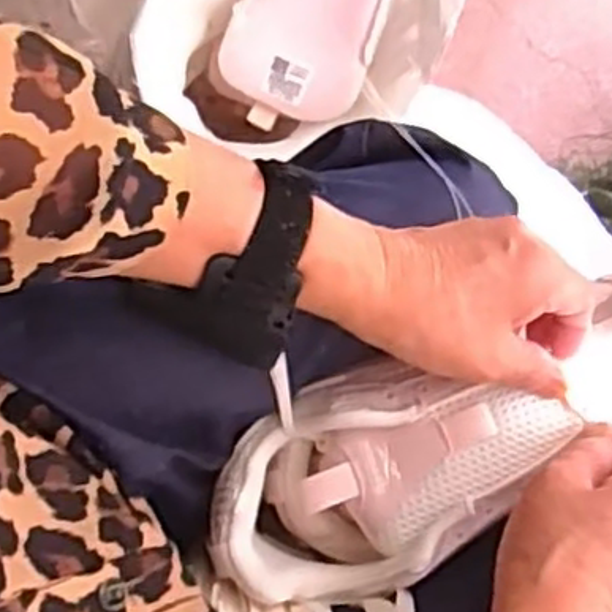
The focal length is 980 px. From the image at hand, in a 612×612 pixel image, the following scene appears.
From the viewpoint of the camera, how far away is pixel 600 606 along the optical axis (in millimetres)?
346

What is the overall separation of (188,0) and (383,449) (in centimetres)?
28.4

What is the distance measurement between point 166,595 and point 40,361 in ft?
0.395

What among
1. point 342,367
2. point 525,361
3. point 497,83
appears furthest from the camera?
point 497,83

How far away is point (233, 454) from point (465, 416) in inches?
4.38

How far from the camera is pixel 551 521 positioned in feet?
1.199

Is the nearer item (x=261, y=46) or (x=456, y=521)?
(x=456, y=521)

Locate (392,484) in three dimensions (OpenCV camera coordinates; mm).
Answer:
(39, 79, 439)

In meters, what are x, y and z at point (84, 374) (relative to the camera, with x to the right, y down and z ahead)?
(-0.097, 0.030, 0.443)

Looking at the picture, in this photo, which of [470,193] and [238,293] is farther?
[470,193]

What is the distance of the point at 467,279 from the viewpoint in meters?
0.380

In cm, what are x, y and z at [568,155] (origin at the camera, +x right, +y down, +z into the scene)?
(24.3, -13.8, 88.7)

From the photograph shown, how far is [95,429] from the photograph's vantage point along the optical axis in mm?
430

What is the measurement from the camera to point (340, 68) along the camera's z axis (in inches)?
23.18

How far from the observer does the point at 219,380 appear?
444 millimetres

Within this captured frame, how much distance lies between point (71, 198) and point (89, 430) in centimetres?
14.8

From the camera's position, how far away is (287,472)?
0.485 m

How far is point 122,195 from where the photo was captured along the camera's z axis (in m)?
0.316

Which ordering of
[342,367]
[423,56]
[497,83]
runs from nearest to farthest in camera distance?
[342,367] → [423,56] → [497,83]

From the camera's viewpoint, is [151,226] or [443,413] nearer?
[151,226]

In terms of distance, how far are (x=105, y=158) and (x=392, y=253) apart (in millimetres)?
123

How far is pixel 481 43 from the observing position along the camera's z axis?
0.934 metres
